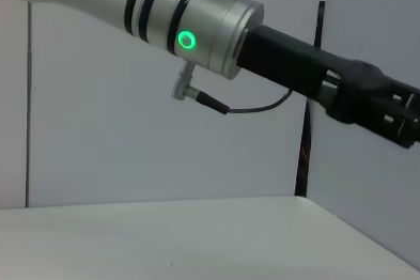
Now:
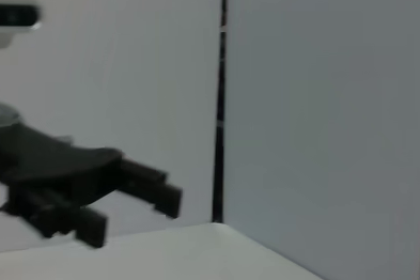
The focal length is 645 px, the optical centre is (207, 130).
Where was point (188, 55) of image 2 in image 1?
[287, 22]
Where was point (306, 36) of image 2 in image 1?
[417, 11]
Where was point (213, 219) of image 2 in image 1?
[296, 193]
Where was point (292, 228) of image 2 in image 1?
[380, 210]
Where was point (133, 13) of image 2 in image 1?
out of view
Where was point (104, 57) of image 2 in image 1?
hidden
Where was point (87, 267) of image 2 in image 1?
[169, 227]
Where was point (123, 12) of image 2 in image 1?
out of view
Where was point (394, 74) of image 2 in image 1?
out of view
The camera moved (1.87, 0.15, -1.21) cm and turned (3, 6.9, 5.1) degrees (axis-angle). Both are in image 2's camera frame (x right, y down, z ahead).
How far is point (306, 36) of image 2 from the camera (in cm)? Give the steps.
Match in image 1: (417, 11)
Lens distortion: small
Without the rotation = (417, 11) rotated by (-3, -6.9, -5.1) degrees = (323, 35)
Parallax in x = 323 - 306 = 17 px
Pixels from centre = 323 - 207 = 116 px
Depth = (focal length * move right - pixels from centre * move ahead) / parallax = (645 * 1.87 - 116 * (-1.21)) / 17 = (1206.15 - (-140.36)) / 17 = 1346.51 / 17 = 79.2 cm
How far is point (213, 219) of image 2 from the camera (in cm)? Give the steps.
Match in image 1: (296, 193)
Lens distortion: small
Without the rotation = (296, 193) rotated by (-3, -6.9, -5.1) degrees = (225, 222)
Parallax in x = 225 - 213 = 12 px
Pixels from centre = 225 - 207 = 18 px
Depth = (focal length * move right - pixels from centre * move ahead) / parallax = (645 * 1.87 - 18 * (-1.21)) / 12 = (1206.15 - (-21.78)) / 12 = 1227.93 / 12 = 102.3 cm
